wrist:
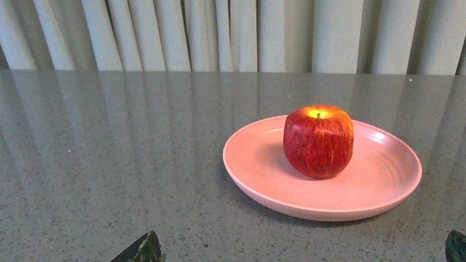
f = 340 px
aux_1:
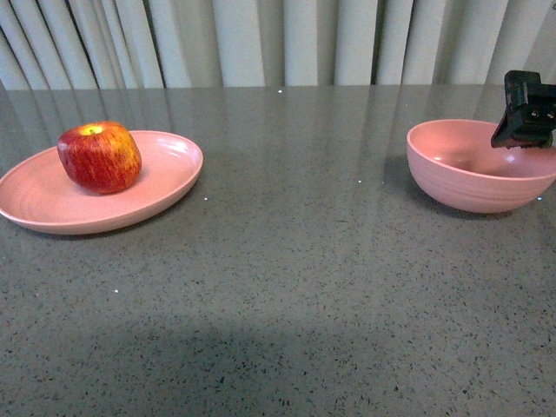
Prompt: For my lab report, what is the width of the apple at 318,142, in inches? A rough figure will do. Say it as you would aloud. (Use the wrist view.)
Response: three inches

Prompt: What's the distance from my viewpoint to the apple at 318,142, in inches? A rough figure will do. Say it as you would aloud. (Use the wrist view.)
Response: twelve inches

